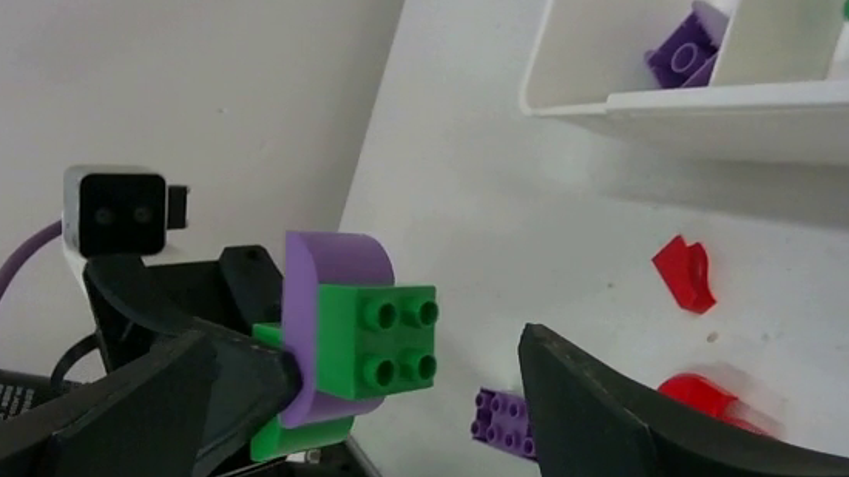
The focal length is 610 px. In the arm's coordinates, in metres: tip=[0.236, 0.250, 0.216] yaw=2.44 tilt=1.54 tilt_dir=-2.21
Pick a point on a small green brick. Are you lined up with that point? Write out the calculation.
Small green brick: at (375, 332)
Going straight down, the gripper lands at: (829, 456)
Offset right in the picture ~ -0.019 m
Offset up in the picture ~ 0.015 m
Picture right, in the arm's axes = (cos(yaw), sin(yaw)) = (cos(2.44), sin(2.44)) = (-0.764, 0.645)
Picture up, in the arm's axes = (-sin(yaw), cos(yaw)) = (-0.645, -0.764)
Move = offset right * picture right + offset up * picture up = -0.019 * (-0.764, 0.645) + 0.015 * (-0.645, -0.764) = (0.005, -0.024) m
Goal = tip + move = (0.236, 0.250) + (0.005, -0.024) = (0.241, 0.226) m
Length of the move = sqrt(0.005**2 + (-0.024)**2) = 0.025 m
Lined up (within 0.02 m)? 0.025 >= 0.02, so no
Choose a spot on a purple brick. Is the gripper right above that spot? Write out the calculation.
Purple brick: at (502, 426)
Going straight down, the gripper lands at: (829, 456)
Offset right in the picture ~ -0.137 m
Offset up in the picture ~ 0.051 m
Picture right, in the arm's axes = (cos(yaw), sin(yaw)) = (cos(2.44), sin(2.44)) = (-0.764, 0.645)
Picture up, in the arm's axes = (-sin(yaw), cos(yaw)) = (-0.645, -0.764)
Move = offset right * picture right + offset up * picture up = -0.137 * (-0.764, 0.645) + 0.051 * (-0.645, -0.764) = (0.072, -0.127) m
Goal = tip + move = (0.236, 0.250) + (0.072, -0.127) = (0.308, 0.123) m
Length of the move = sqrt(0.072**2 + (-0.127)**2) = 0.146 m
Lined up (within 0.02 m)? 0.146 >= 0.02, so no
